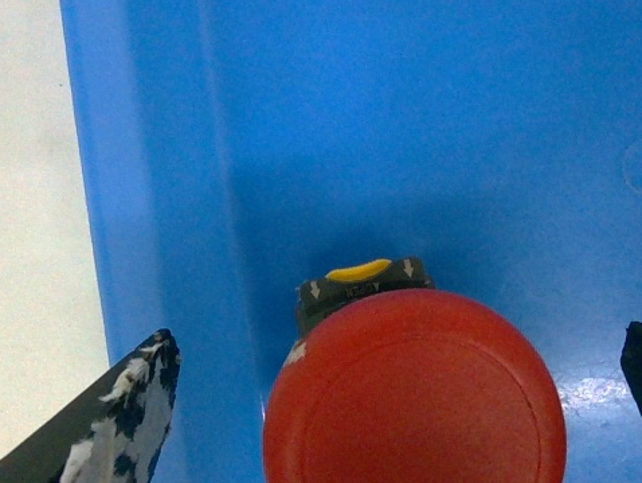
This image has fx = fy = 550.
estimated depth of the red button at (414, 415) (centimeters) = 7.4
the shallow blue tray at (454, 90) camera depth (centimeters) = 13.9
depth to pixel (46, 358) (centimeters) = 14.6
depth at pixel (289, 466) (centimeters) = 7.4
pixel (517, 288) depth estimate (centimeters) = 13.5
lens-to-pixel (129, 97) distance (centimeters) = 12.2
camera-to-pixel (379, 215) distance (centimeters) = 13.6
